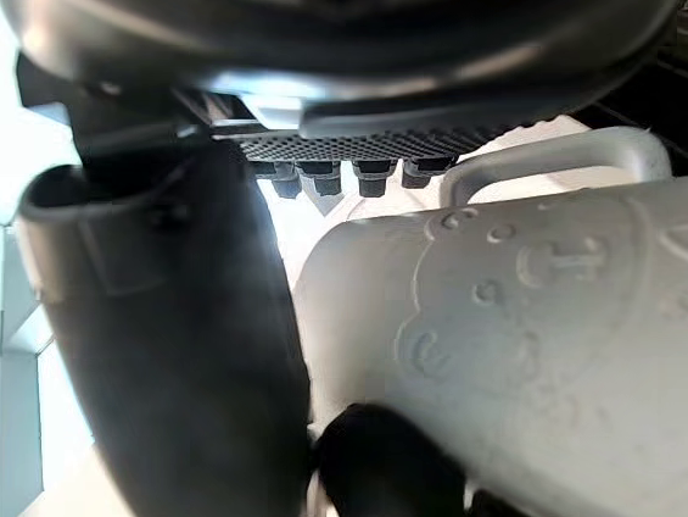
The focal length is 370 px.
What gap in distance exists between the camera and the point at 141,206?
0.049m

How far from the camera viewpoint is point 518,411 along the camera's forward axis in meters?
0.066

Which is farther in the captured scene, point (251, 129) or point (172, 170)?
point (251, 129)

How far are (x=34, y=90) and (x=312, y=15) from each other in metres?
0.041

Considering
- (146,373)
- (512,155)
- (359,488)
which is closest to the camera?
(146,373)

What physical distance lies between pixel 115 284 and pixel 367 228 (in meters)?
0.057

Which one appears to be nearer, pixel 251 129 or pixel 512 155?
pixel 251 129

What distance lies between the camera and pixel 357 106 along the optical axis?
0.071 metres

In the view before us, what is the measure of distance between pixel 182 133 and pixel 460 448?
7.6 cm

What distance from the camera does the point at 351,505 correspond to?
7.2 centimetres

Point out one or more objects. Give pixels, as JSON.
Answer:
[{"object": "loop handle", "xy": [566, 159]}]

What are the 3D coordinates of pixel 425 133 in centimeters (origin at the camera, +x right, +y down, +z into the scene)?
(1.7, -2.6, 7.8)

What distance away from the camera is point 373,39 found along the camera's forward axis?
0.168 ft

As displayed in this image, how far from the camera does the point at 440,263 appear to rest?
0.071 meters

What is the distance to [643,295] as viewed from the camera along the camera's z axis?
5.0 centimetres

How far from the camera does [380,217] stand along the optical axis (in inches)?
3.83

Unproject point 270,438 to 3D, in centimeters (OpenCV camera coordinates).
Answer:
(-1.3, 3.1, 6.3)
